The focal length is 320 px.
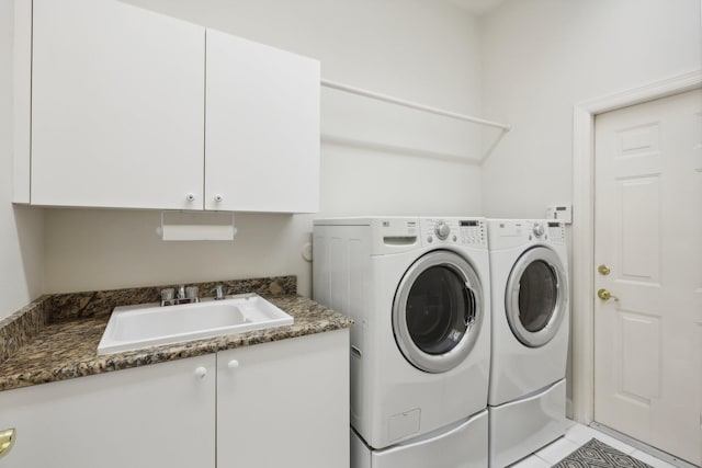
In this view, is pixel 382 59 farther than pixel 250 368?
Yes

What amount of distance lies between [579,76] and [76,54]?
2723 millimetres

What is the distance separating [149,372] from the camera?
1008 mm

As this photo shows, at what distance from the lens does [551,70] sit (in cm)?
230

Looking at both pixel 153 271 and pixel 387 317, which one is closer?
pixel 387 317

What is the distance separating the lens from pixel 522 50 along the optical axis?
249 cm

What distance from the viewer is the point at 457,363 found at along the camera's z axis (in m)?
1.52

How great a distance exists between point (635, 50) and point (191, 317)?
2.86 meters

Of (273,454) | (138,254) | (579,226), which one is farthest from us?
(579,226)

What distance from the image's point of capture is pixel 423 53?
2516 millimetres

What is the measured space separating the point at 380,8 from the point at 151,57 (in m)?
1.72

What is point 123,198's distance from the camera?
1206 mm

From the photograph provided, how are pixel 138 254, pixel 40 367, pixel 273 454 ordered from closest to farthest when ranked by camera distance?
pixel 40 367 → pixel 273 454 → pixel 138 254

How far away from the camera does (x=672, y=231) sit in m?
1.80

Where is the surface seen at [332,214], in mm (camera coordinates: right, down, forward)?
(-118, -129, 2086)

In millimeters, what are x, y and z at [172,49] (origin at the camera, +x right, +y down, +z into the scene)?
(-704, -728, 1265)

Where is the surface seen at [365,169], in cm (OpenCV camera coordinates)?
(10, -45, 224)

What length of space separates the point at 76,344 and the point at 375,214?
171cm

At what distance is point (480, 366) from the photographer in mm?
1604

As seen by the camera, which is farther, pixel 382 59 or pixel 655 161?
pixel 382 59

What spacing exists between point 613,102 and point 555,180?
1.79ft

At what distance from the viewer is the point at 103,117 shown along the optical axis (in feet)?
3.82

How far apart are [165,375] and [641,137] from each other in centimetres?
270
